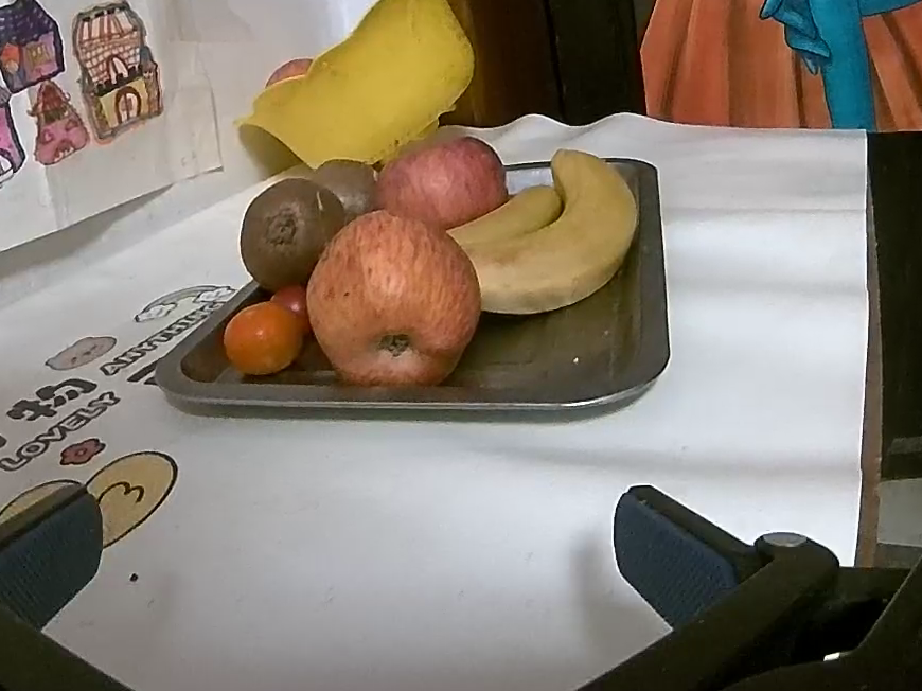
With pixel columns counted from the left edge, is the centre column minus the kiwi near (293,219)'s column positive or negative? Positive.
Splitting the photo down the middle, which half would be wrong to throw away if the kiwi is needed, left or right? Left.
